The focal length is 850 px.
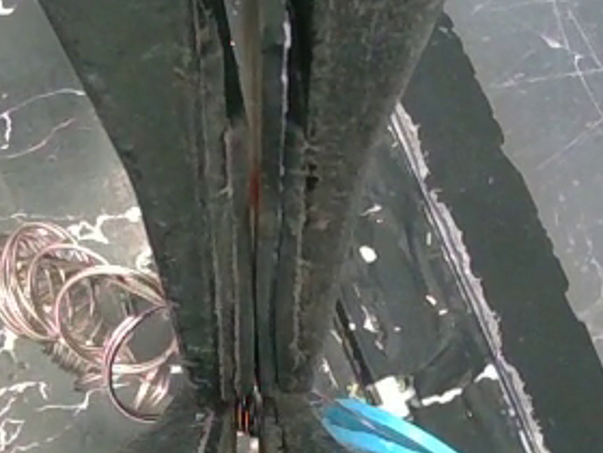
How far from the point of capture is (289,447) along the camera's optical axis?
0.332ft

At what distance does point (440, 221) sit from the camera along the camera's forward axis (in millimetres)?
424

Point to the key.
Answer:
[250,426]

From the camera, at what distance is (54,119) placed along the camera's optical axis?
37.7 centimetres

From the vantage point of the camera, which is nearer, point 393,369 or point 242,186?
point 242,186

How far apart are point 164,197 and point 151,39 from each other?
0.058 feet

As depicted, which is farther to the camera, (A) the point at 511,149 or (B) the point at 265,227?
(A) the point at 511,149

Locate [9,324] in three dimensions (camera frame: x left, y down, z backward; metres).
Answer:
(0.125, 0.042, -0.353)

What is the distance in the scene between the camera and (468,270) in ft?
1.38

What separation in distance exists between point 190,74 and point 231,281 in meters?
0.03

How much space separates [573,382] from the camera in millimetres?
427

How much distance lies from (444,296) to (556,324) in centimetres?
6.2

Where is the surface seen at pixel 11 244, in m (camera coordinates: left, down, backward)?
(0.126, 0.008, -0.360)

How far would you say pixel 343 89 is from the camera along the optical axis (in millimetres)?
79

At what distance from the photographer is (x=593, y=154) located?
0.46 meters

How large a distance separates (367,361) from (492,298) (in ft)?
0.24

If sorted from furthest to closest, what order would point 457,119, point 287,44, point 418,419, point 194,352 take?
point 457,119, point 418,419, point 194,352, point 287,44

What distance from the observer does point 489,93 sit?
17.62 inches
